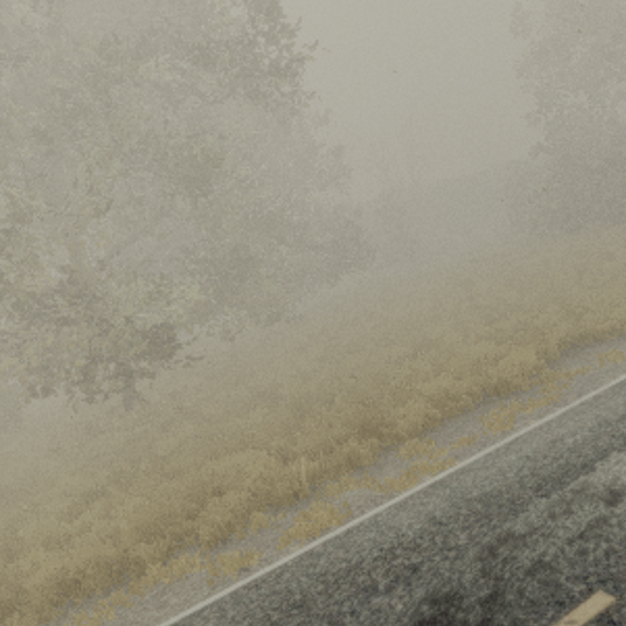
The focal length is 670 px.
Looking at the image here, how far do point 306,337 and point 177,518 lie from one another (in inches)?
563

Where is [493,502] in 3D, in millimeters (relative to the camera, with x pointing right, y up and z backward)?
(2052, -2079, -7480)

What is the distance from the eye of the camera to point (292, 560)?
26.1 feet

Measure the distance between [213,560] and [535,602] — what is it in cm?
485

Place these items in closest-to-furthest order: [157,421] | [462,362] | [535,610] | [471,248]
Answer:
[535,610], [462,362], [157,421], [471,248]

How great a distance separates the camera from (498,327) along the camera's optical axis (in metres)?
16.3

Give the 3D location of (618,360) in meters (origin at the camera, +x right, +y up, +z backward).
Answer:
(5.41, -0.82, -11.36)

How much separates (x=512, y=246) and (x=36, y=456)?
24.3m

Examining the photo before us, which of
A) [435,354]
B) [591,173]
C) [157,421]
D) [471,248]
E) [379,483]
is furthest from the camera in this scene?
[471,248]

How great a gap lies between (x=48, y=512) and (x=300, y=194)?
2358 cm

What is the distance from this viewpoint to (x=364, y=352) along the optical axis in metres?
18.7

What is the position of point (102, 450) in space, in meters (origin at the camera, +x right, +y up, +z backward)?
(-4.98, -3.23, -17.12)

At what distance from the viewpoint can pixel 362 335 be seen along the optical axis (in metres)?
21.0

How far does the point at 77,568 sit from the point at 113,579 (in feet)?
1.60

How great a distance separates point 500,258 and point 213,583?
2694 centimetres

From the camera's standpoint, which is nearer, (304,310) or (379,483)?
(379,483)

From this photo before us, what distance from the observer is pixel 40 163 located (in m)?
20.3

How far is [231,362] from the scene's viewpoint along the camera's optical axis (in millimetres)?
24125

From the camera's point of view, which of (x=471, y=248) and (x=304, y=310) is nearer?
(x=304, y=310)

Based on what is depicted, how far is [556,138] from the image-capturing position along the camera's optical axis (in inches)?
1245

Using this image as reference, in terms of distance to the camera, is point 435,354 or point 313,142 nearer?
point 435,354

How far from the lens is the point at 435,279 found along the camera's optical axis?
102 feet
